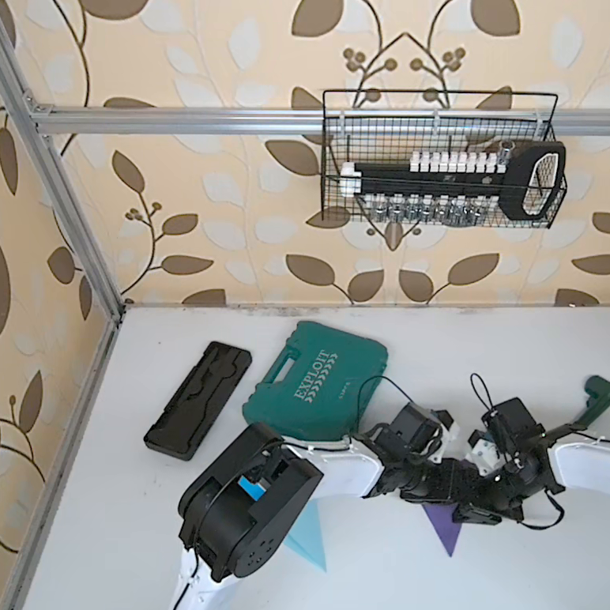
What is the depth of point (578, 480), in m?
0.665
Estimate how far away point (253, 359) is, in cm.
114.3
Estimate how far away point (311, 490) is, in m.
0.557
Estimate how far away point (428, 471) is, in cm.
85.6
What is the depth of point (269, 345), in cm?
116.0
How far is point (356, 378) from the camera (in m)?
1.048
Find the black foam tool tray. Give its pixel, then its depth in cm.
(187, 419), 103.5 cm
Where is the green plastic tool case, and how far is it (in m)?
(318, 382), 1.043 m
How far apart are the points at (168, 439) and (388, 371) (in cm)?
42.1
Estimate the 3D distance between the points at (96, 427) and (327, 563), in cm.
49.7
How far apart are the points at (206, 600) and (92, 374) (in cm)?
75.7
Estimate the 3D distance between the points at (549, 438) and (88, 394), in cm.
88.8
